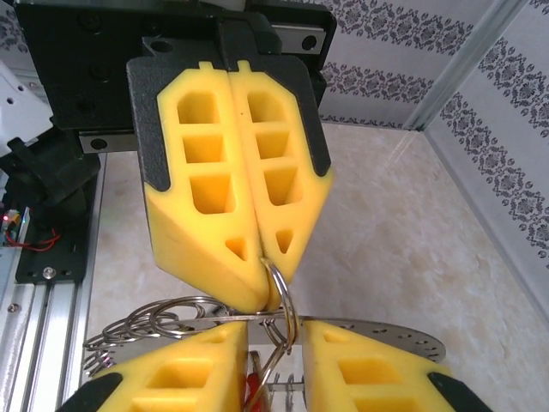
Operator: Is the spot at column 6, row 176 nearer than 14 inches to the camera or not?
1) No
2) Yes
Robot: 1
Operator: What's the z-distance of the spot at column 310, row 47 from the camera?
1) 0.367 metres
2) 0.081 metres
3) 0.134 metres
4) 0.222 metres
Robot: 3
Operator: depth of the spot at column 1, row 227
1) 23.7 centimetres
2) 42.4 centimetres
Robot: 2
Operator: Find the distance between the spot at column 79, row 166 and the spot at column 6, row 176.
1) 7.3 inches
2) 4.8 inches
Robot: 1
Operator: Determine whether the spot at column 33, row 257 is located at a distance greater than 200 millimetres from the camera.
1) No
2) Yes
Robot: 2
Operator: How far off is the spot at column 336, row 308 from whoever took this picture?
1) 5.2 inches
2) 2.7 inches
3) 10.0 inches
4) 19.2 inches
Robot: 4
